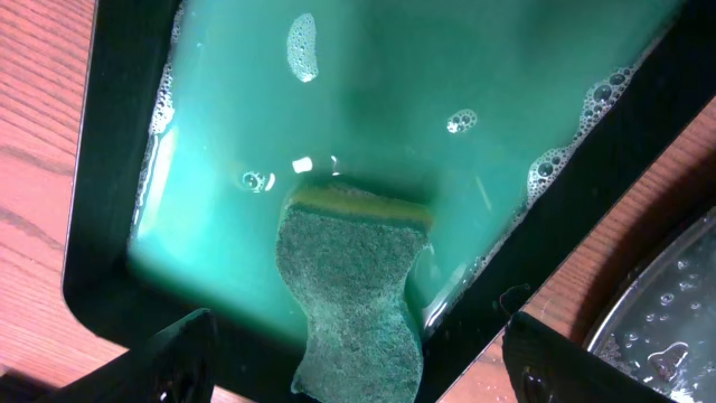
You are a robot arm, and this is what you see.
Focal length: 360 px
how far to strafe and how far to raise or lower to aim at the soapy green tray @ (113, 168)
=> 113 mm left, 13 mm up.
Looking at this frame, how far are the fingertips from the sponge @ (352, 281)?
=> ~69 mm.
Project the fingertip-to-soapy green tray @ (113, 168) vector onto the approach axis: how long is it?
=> ~85 mm.
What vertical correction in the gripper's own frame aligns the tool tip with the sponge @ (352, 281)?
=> 32 mm down.
